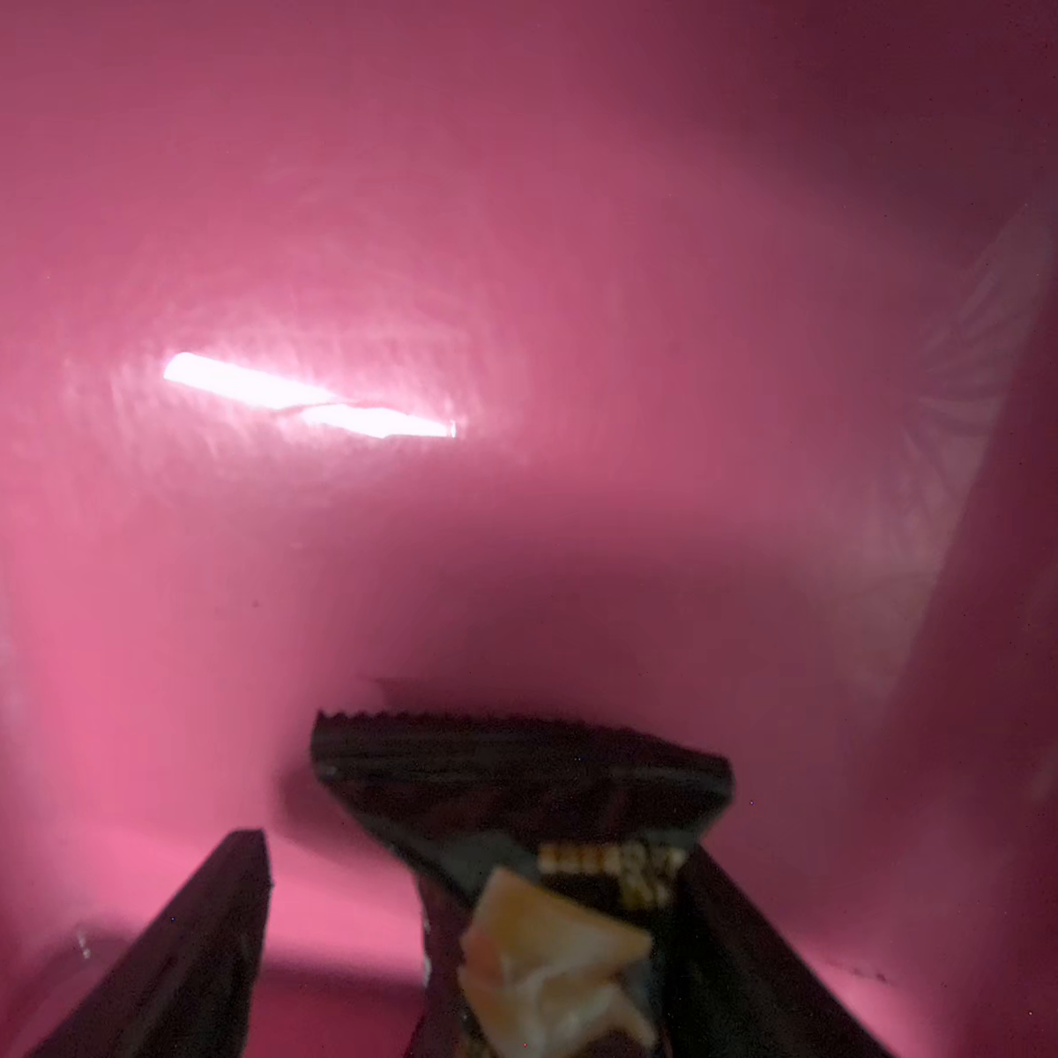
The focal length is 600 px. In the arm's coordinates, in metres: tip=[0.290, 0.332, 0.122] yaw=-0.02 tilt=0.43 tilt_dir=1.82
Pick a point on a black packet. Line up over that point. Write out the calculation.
Black packet: at (547, 821)
Spot straight below the gripper: (456, 859)
Offset right in the picture: about 0.014 m
Offset up in the picture: about 0.016 m
Picture right, in the arm's axes = (cos(yaw), sin(yaw)) = (cos(-0.02), sin(-0.02)) = (1.000, -0.020)
Picture up, in the arm's axes = (-sin(yaw), cos(yaw)) = (0.020, 1.000)
Move = offset right * picture right + offset up * picture up = 0.014 * (1.000, -0.020) + 0.016 * (0.020, 1.000) = (0.014, 0.016) m
Target = tip + move = (0.290, 0.332) + (0.014, 0.016) = (0.304, 0.348) m
Distance to move = sqrt(0.014^2 + 0.016^2) = 0.021 m
Lined up to begin with (within 0.02 m)? 0.021 >= 0.02, so no
